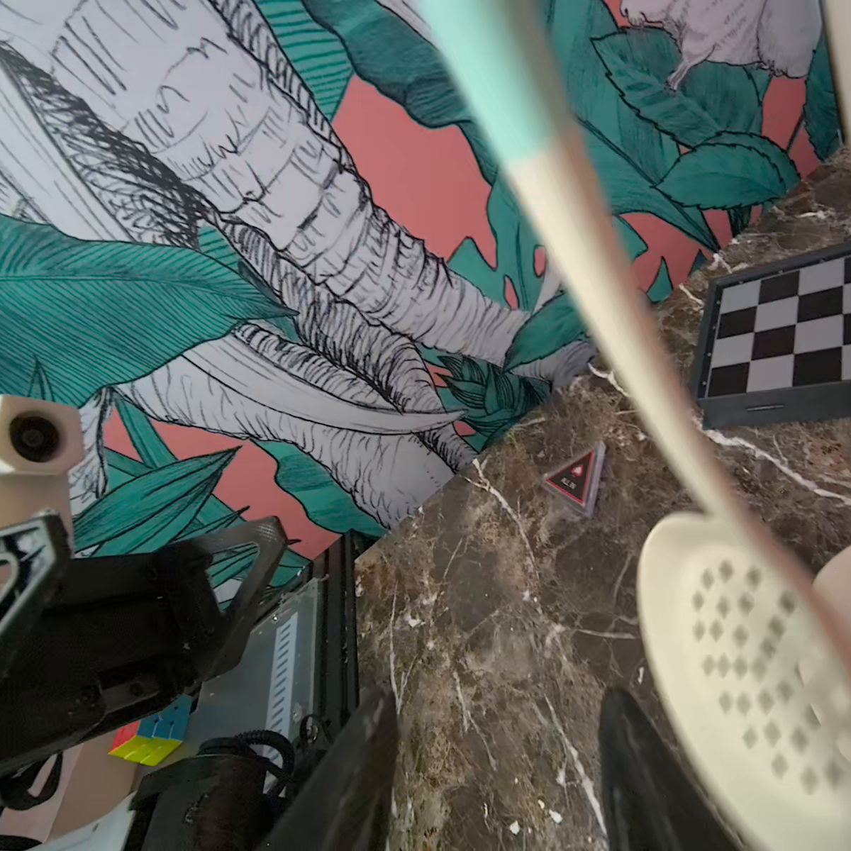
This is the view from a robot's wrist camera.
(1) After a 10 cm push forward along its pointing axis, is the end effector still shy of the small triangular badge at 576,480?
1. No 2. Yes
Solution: 2
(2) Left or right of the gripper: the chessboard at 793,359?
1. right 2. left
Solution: 1
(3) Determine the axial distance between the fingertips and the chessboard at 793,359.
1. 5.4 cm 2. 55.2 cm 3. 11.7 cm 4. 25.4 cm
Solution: 4
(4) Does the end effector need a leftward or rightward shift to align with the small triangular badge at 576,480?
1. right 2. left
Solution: 1
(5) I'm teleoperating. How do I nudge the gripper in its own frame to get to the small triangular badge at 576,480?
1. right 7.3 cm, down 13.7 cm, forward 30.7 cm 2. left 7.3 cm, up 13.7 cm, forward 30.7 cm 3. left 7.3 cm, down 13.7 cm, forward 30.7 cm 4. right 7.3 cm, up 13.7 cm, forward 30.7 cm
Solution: 1
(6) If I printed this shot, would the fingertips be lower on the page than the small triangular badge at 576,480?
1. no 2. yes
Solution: 2
